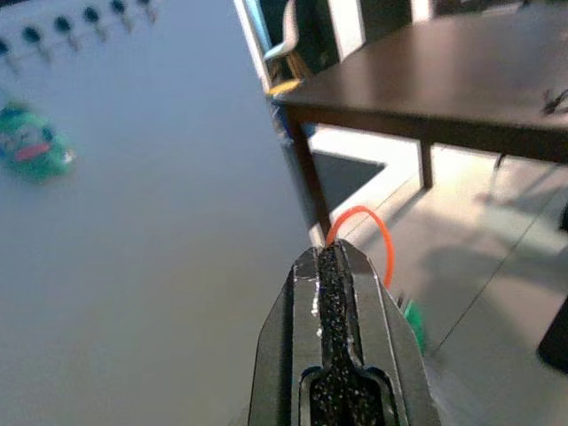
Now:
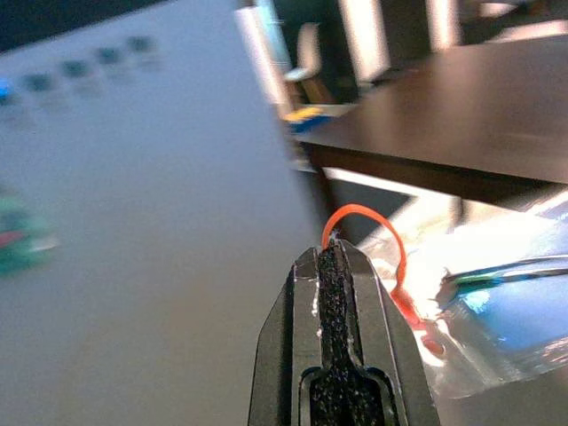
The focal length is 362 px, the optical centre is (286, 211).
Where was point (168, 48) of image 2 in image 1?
out of view
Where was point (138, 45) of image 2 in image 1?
out of view
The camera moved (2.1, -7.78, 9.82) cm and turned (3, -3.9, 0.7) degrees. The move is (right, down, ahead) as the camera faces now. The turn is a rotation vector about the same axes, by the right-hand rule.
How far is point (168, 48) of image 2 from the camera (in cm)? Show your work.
In image 1: out of view, so can't triangulate
Estimated depth ~ 47.5 cm
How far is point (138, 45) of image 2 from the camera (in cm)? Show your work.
In image 1: out of view, so can't triangulate
Estimated depth ~ 45.0 cm
